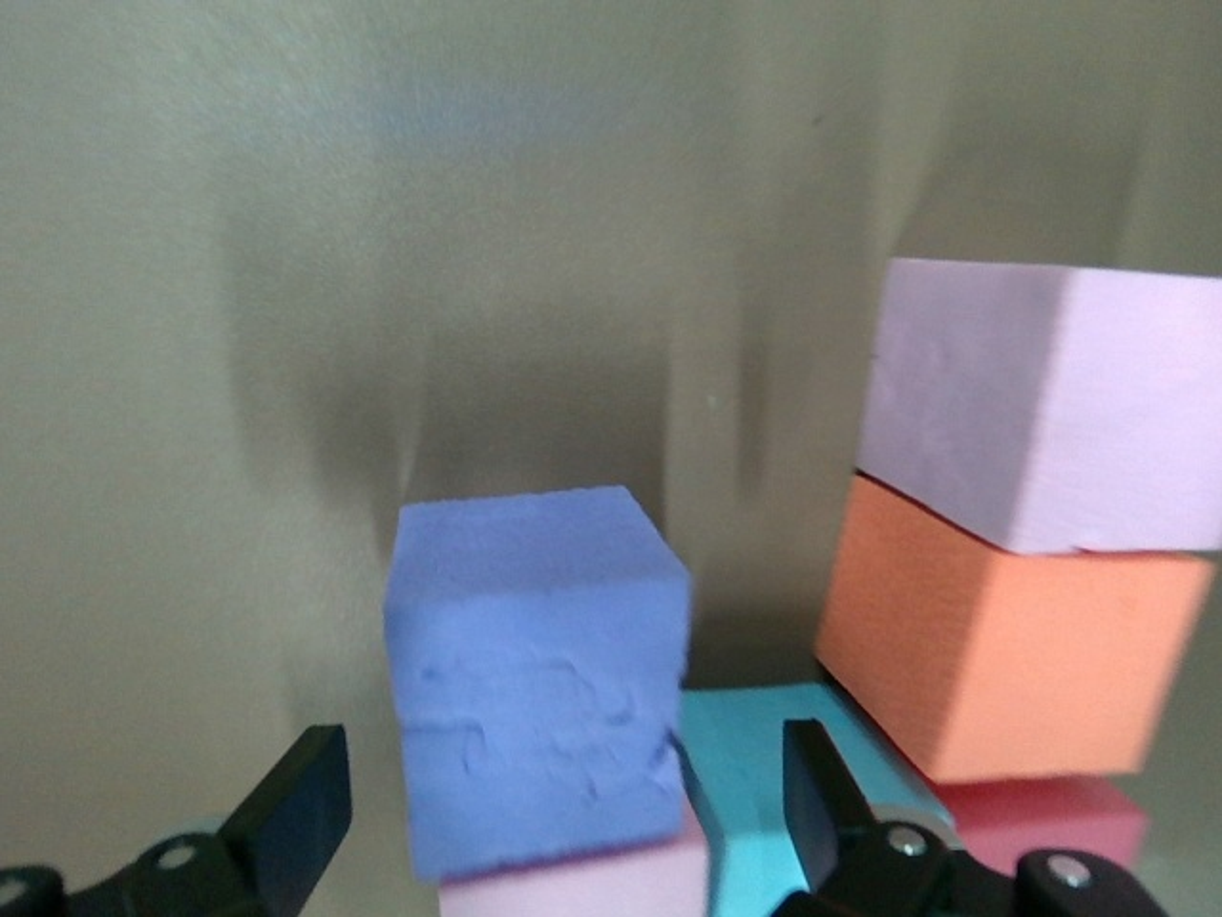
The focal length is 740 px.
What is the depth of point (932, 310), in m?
0.18
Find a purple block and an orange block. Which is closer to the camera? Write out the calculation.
Purple block: pixel (1045, 400), depth ≈ 15.1 cm
Orange block: pixel (999, 663), depth ≈ 17.1 cm
Depths: 15.1 < 17.1
Answer: purple block
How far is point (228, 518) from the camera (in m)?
0.18
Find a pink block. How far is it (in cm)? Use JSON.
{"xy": [1007, 820], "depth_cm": 18.3}
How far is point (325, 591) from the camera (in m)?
0.19
